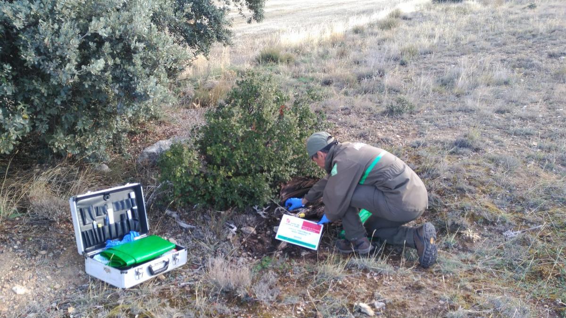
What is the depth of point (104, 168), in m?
5.797
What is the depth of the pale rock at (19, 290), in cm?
397.5
